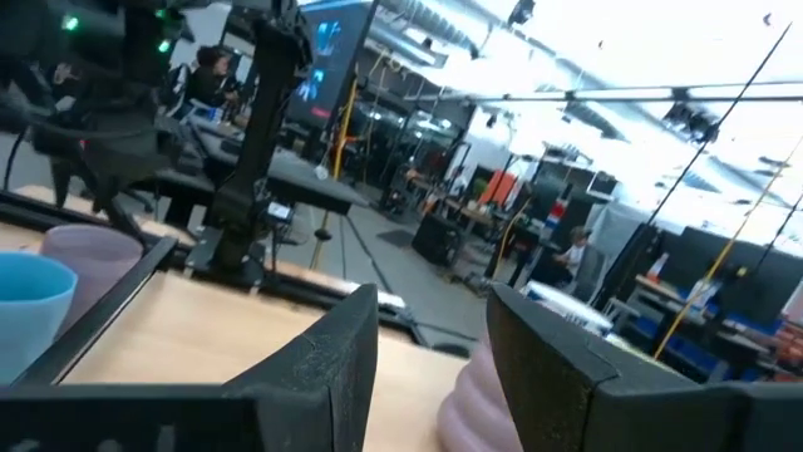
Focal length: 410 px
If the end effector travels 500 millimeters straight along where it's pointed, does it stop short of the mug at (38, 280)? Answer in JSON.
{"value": false}
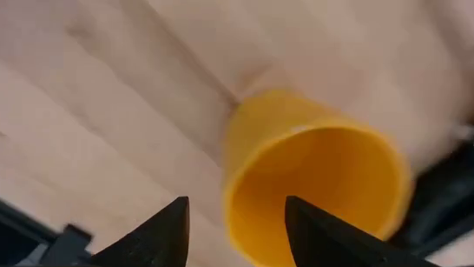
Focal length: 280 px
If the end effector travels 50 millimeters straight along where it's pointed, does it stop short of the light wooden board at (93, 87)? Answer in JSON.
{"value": true}
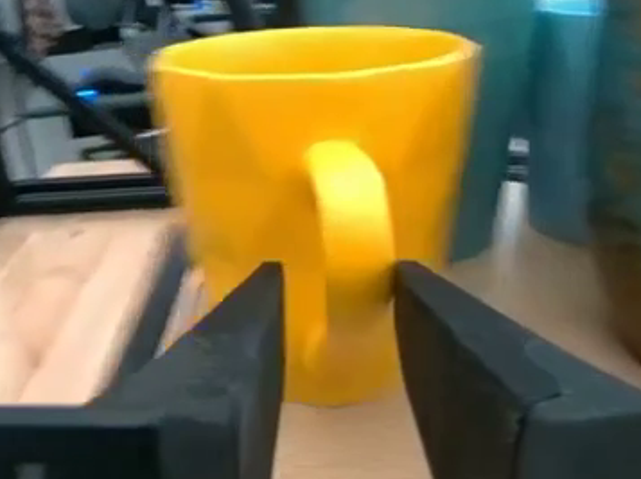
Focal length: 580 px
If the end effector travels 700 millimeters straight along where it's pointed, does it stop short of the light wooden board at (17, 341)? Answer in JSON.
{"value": false}
